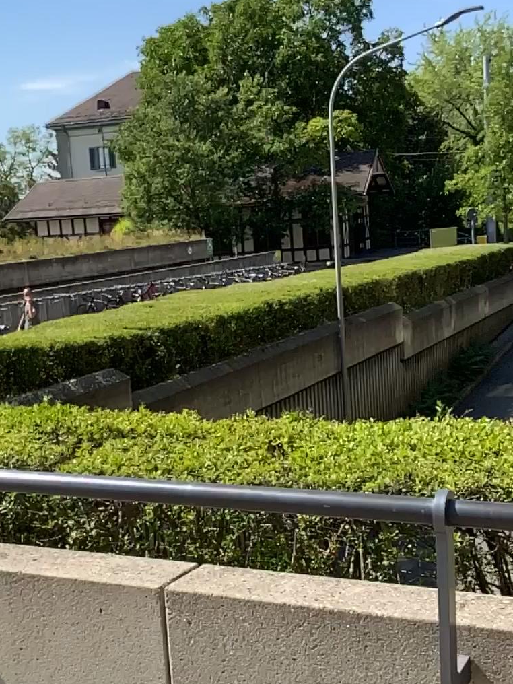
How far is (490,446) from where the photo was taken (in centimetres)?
329

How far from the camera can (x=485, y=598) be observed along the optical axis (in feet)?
6.77

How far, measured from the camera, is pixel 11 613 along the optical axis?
2522mm

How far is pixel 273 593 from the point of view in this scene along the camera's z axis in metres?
2.23

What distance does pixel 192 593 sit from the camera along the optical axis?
2.32 metres
